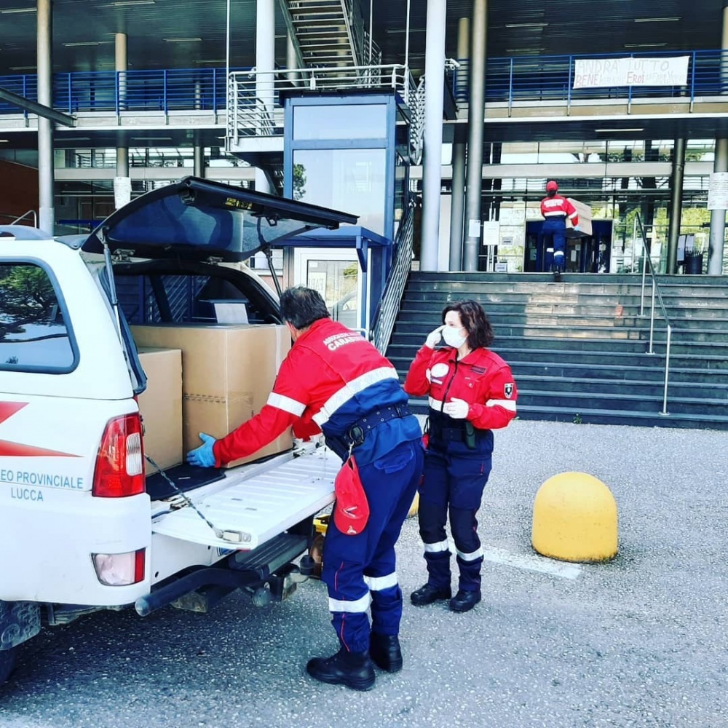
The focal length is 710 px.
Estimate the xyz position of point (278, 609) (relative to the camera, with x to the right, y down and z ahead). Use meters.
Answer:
(-0.46, 1.32, 3.83)

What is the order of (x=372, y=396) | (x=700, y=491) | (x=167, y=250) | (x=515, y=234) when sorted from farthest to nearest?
(x=515, y=234) > (x=700, y=491) > (x=167, y=250) > (x=372, y=396)

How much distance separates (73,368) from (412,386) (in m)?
1.95

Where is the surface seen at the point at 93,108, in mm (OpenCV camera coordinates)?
(-7689, -7275, 20219)

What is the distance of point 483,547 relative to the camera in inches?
195

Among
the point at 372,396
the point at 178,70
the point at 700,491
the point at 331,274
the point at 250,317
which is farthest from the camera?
the point at 178,70

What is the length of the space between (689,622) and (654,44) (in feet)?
72.9

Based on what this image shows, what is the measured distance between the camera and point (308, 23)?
14.9 metres

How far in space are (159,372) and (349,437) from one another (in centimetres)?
94

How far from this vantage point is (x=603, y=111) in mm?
16578

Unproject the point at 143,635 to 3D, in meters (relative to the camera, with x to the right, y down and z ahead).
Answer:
(-1.08, 1.33, 3.49)

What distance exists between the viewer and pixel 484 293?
12289 millimetres

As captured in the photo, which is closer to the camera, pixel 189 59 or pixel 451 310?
pixel 451 310

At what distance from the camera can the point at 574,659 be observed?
3.39 metres

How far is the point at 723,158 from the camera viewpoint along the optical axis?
18172mm

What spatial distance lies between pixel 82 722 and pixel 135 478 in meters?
1.04

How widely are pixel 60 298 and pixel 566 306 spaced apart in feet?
33.1

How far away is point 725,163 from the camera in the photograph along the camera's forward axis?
18.2 meters

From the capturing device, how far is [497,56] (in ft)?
74.8

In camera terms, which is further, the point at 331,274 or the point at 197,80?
the point at 197,80

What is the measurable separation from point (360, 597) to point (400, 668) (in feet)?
1.59

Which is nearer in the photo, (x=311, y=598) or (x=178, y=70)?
(x=311, y=598)

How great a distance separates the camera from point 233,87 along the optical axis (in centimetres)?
1465
